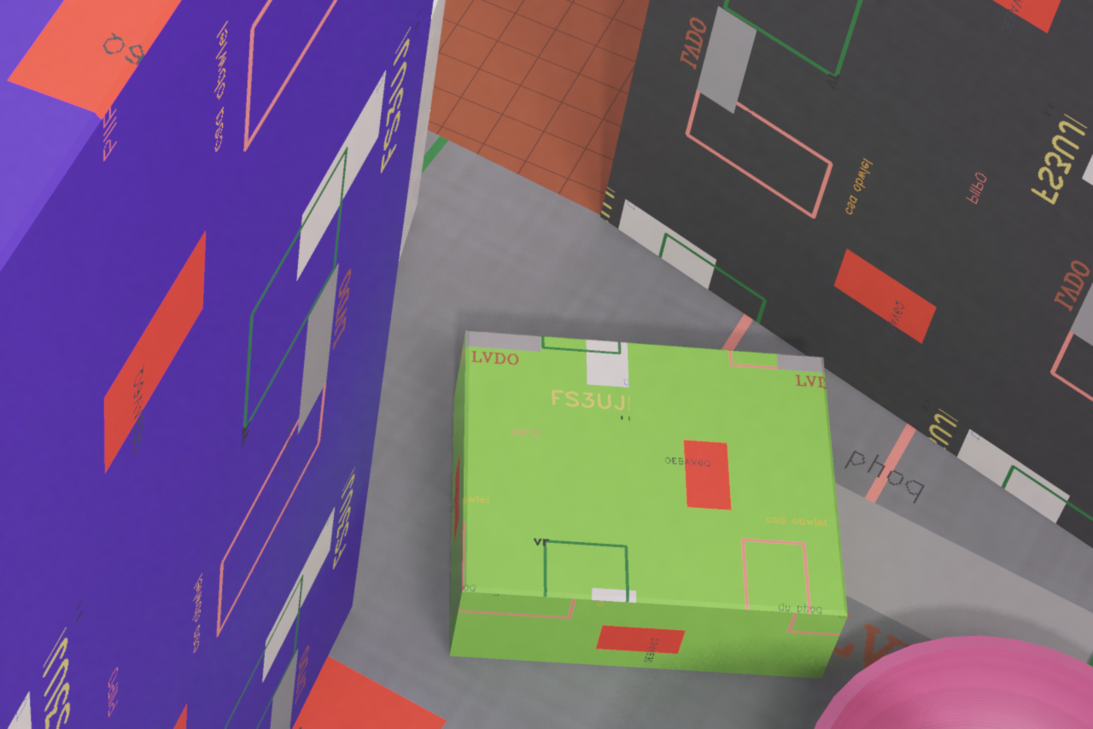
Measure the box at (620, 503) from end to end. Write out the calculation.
Physical span ≈ 8.4 cm
Edges: (453, 493), (837, 516)
Span in the image = √((837 - 453)² + (516 - 493)²) = 385 px
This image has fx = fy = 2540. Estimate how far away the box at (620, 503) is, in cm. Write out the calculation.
Distance from the camera = focal length × physical span / span in the image = 2540 × 8.4 / 385 = 55.4 cm
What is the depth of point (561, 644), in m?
0.549
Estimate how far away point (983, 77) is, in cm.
52.6
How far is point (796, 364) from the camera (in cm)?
58.0
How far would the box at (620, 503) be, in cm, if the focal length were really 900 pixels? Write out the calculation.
Distance from the camera = focal length × physical span / span in the image = 900 × 8.4 / 385 = 19.6 cm
